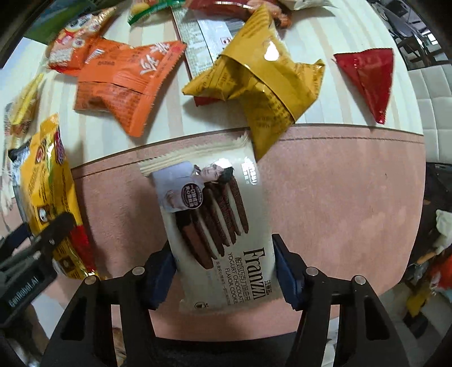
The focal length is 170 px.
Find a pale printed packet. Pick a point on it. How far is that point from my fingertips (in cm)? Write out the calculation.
Where the fingertips would meet: at (227, 237), depth ≈ 12.9 cm
Pale printed packet: at (220, 241), depth ≈ 8.4 cm
Forward = object depth − fingertip depth = 8.4 − 12.9 = -4.5 cm
Right of the fingertips ≈ -0.4 cm
Down from the fingertips ≈ -1.1 cm
Total distance = √(forward² + right² + down²) = √((-4.5)² + (-0.4)² + (-1.1)²) = 4.6 cm
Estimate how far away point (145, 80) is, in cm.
8.7
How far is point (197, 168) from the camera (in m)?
0.080
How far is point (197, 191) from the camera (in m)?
0.080
